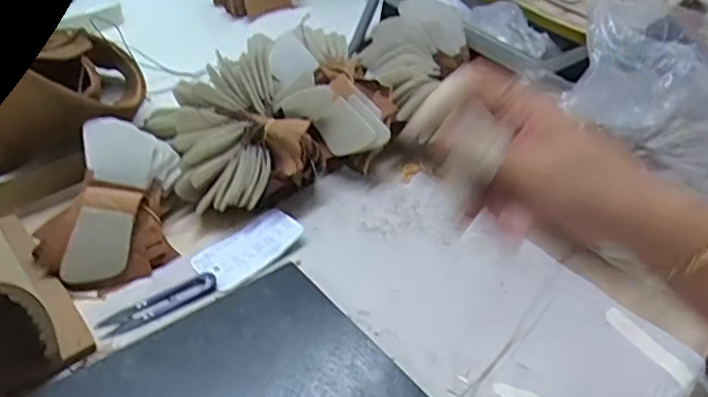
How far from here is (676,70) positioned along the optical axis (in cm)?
65.0

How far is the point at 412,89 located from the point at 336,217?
0.557ft

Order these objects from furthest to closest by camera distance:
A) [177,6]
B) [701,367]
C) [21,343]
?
1. [177,6]
2. [701,367]
3. [21,343]

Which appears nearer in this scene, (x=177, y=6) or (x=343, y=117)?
(x=343, y=117)

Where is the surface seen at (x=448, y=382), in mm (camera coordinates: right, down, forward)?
(76, 148, 494)

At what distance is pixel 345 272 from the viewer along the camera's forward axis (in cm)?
56.9

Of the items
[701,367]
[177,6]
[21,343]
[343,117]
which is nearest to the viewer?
[21,343]

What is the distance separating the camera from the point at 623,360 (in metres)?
0.524

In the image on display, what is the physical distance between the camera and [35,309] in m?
0.419

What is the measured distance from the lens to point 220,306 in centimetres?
50.1

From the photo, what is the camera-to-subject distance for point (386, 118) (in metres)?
0.632

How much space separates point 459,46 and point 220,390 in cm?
46.1

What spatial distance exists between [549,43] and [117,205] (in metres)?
0.529

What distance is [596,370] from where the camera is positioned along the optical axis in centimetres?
51.3

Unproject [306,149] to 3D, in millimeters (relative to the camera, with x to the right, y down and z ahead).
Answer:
(-45, -47, 590)

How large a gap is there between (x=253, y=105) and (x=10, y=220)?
0.803ft

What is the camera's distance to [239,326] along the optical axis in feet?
1.604

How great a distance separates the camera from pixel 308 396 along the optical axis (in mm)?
450

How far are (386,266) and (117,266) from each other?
0.241 m

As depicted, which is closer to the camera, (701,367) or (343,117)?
(701,367)

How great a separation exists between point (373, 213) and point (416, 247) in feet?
0.204

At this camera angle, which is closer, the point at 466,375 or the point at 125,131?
the point at 466,375

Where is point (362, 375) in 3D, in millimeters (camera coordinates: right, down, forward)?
(7, 135, 466)
